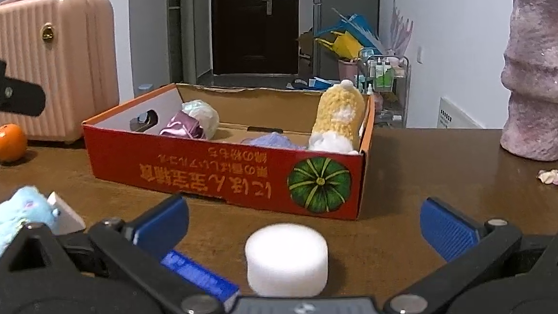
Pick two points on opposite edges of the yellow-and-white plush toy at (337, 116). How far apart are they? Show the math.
Physical size ≈ 5.3 cm
Edges: (317, 113), (362, 120)
Size in the image = √((362 - 317)² + (120 - 113)²) = 46 px
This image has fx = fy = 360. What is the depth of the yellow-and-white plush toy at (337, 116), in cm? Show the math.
Distance = focal length × physical size / size in the image = 360 × 5.3 / 46 = 41.5 cm
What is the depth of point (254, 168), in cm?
33.1
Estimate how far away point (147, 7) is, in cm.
283.8
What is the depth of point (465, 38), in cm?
122.3
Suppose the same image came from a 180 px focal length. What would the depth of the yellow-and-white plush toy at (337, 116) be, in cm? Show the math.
Distance = focal length × physical size / size in the image = 180 × 5.3 / 46 = 20.7 cm
